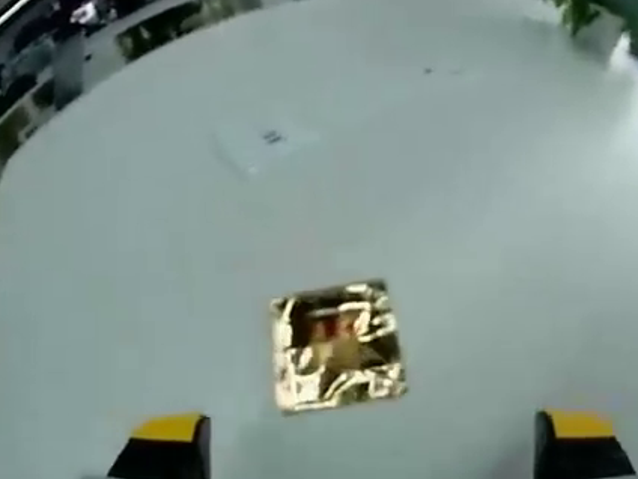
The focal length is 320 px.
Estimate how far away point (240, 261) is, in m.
0.18
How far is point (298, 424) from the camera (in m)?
0.14
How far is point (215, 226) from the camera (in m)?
0.20
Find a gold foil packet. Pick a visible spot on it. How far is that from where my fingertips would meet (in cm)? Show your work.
Where the fingertips would meet: pixel (357, 395), depth ≈ 12.4 cm
Gold foil packet: pixel (334, 333), depth ≈ 16.1 cm
Forward = object depth - fingertip depth = 16.1 - 12.4 = 3.7 cm
Right of the fingertips ≈ -1.2 cm
Down from the fingertips ≈ -1.9 cm
Total distance = √(forward² + right² + down²) = √(3.7² + (-1.2)² + (-1.9)²) = 4.3 cm
